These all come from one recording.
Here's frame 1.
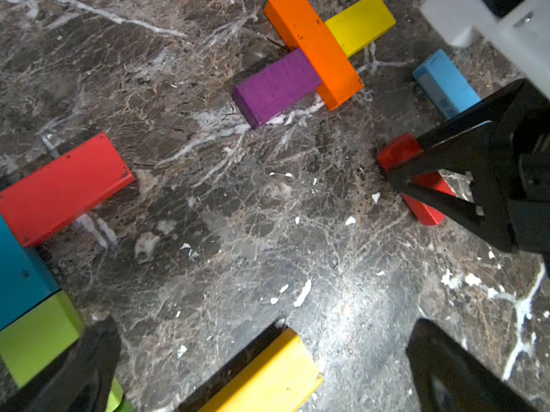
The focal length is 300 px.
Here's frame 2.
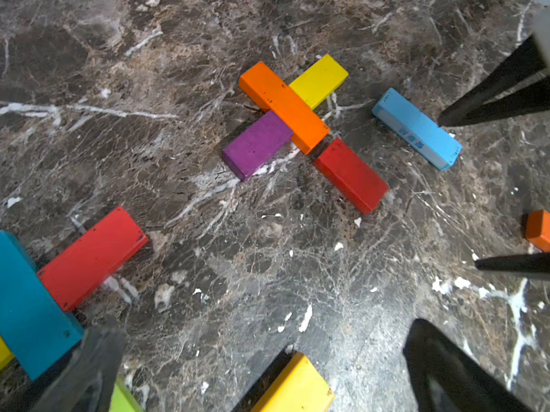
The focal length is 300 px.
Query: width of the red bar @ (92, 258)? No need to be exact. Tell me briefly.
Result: The red bar @ (92, 258): about 0.03 meters.
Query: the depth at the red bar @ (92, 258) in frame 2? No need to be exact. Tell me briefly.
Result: 0.19 meters.
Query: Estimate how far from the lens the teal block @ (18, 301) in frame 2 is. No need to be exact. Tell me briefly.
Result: Approximately 0.18 meters.
